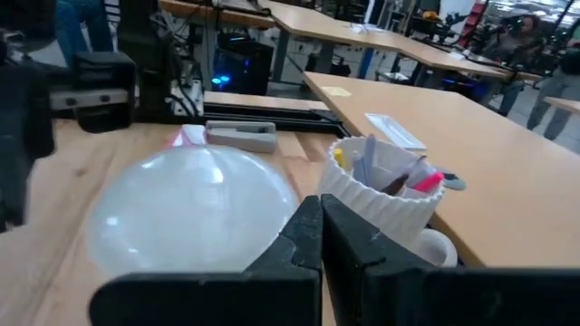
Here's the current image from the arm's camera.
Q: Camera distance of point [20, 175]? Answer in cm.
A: Approx. 12.5 centimeters
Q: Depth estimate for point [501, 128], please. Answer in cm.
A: Approx. 95.4 centimeters
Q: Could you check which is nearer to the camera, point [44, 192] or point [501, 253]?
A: Point [44, 192]
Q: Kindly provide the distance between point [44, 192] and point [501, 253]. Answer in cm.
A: Approx. 60.1 centimeters
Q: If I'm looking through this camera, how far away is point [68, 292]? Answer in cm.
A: Approx. 25.0 centimeters
